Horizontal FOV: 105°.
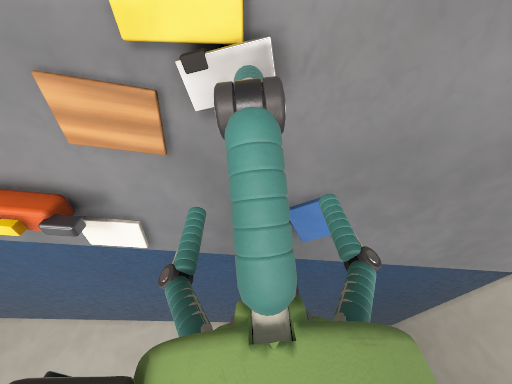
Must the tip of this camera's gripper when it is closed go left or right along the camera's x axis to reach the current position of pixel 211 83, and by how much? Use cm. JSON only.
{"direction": "left", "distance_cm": 5.0}

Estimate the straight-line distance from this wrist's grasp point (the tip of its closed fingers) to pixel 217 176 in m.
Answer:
0.207

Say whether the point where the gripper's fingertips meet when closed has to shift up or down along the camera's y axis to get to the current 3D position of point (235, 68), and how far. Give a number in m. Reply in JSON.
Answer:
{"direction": "up", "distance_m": 0.117}

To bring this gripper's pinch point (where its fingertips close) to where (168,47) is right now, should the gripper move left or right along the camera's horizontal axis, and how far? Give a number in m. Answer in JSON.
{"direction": "left", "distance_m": 0.094}

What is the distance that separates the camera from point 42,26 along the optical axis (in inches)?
7.65

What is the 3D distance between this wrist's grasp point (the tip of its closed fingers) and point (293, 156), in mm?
186

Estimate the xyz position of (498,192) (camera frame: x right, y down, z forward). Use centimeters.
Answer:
(45.5, 0.1, 37.0)

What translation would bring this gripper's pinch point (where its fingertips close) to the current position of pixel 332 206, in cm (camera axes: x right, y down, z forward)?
(5.1, 2.1, 0.5)

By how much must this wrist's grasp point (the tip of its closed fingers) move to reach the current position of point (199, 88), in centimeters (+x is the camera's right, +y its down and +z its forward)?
(-6.4, -10.3, 8.4)

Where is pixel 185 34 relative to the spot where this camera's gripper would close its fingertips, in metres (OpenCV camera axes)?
(-0.071, -0.143, 0.060)

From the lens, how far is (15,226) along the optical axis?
306 mm

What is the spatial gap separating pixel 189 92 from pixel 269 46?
9.6 centimetres

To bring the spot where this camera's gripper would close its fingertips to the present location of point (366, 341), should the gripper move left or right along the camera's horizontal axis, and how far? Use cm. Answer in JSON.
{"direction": "right", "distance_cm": 1.9}

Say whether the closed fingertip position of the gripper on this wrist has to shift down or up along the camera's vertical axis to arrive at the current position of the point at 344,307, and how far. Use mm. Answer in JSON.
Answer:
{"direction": "down", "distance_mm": 62}

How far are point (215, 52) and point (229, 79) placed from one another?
1.04 inches

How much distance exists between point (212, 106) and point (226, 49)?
2.29 inches

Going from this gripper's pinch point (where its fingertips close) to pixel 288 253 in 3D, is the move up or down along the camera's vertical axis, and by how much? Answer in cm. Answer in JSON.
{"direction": "down", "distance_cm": 2.4}

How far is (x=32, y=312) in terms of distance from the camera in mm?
3303

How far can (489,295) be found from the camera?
2.896 metres

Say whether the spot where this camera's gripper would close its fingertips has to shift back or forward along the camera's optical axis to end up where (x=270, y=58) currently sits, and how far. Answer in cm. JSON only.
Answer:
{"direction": "forward", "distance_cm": 6.7}
